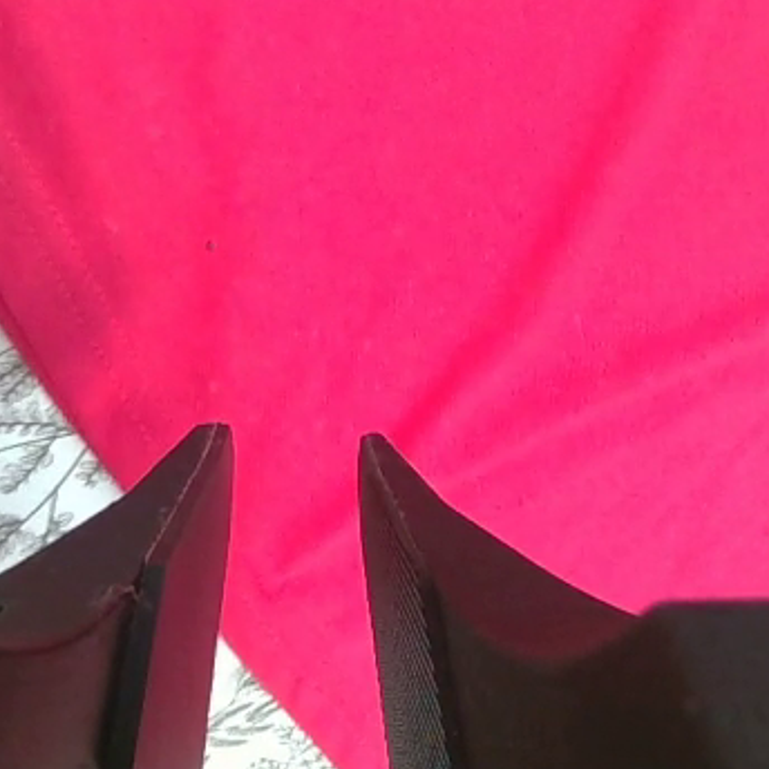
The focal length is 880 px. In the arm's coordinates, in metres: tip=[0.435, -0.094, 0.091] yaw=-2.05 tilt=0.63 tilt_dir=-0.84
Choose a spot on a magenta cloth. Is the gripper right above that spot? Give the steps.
Magenta cloth: at (568, 144)
Where the gripper would land: (215, 327)
Offset right in the picture ≈ 0.093 m
Offset up in the picture ≈ 0.044 m
Picture right, in the arm's axes = (cos(yaw), sin(yaw)) = (cos(-2.05), sin(-2.05)) = (-0.461, -0.887)
Picture up, in the arm's axes = (-sin(yaw), cos(yaw)) = (0.887, -0.461)
Move = offset right × picture right + offset up × picture up = 0.093 × (-0.461, -0.887) + 0.044 × (0.887, -0.461) = (-0.004, -0.103) m
Goal = tip + move = (0.435, -0.094) + (-0.004, -0.103) = (0.431, -0.197) m
Length of the move = √((-0.004)² + (-0.103)²) = 0.103 m
Lined up (within 0.02 m)? 0.103 ≥ 0.02, so no
